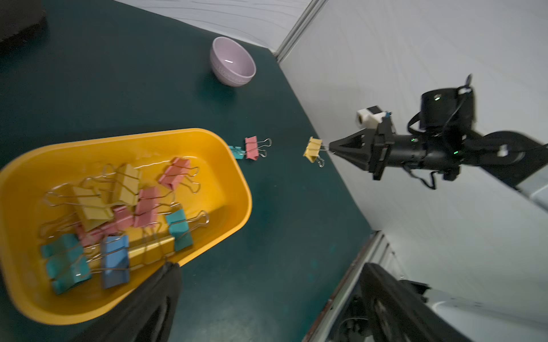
The side-to-side move that centers the gripper on the yellow clip seen at column 94, row 213 is 199mm left.
The gap from the gripper tips to the pink binder clip seen at column 254, row 150 is around 352mm.
Measured from the camera, the yellow clip seen at column 94, row 213 is 217mm away.
